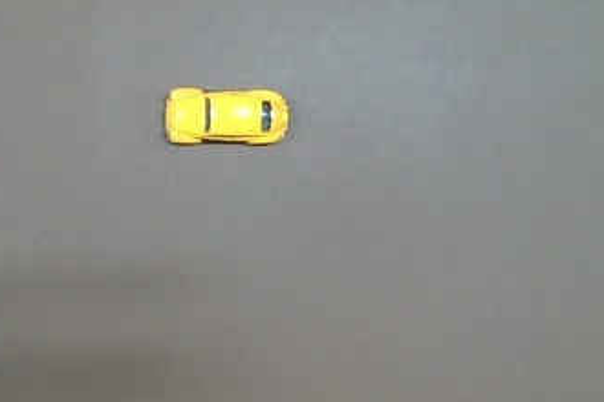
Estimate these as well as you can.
how wide would u say the yellow beetle car is
Answer in centimeters. Number only. 4.1
What would the yellow beetle car measure tip to tip (centimeters)? Number only. 10.2
Camera-to-yellow beetle car range (centimeters)? Number only. 58.8
